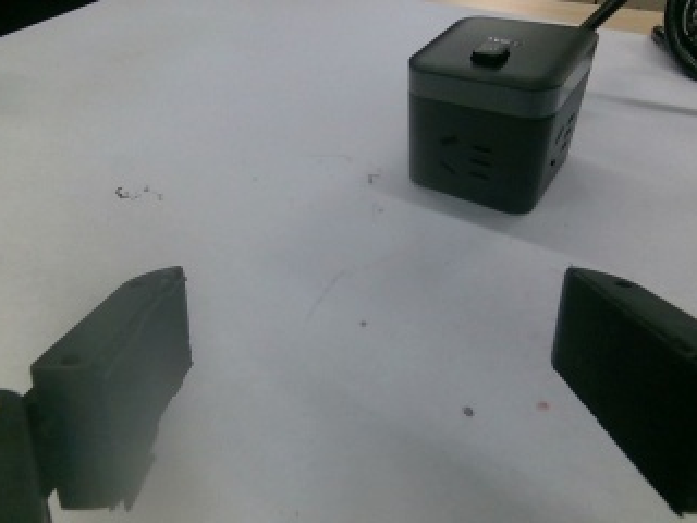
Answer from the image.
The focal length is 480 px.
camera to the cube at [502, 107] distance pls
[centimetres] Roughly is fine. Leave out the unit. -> 17
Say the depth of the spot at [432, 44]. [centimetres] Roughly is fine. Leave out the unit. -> 19
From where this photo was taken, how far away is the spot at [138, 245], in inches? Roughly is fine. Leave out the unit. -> 8
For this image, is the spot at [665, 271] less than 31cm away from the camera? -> yes
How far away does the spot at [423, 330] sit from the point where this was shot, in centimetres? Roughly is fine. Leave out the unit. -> 17
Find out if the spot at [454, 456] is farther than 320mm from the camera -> no
